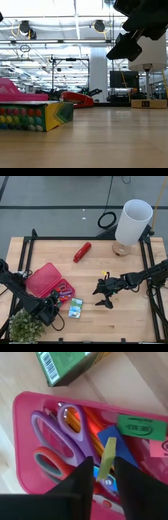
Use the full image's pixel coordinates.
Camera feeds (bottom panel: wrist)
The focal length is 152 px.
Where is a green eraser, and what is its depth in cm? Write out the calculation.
Location: (141, 428)
Edge pixels: (116, 423), (166, 432)
Apparent span = sqrt((166 - 116)^2 + (432 - 423)^2) = 51 px
True span ≈ 4.5 cm
Depth = focal length * true span / apparent span = 152 * 4.5 / 51 = 13.4 cm
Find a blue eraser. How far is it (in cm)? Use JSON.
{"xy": [123, 453], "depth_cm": 14.6}
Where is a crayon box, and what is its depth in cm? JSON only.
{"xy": [67, 365], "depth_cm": 14.4}
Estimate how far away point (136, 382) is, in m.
0.142
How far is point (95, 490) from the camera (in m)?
0.173
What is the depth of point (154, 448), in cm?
13.9
